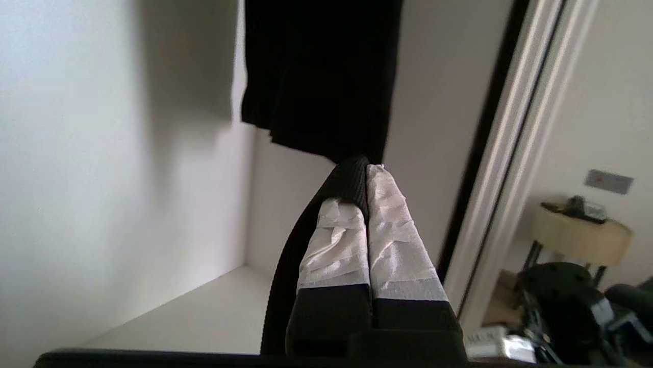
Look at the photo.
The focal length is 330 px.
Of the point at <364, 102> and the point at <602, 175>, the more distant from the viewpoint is the point at <602, 175>.
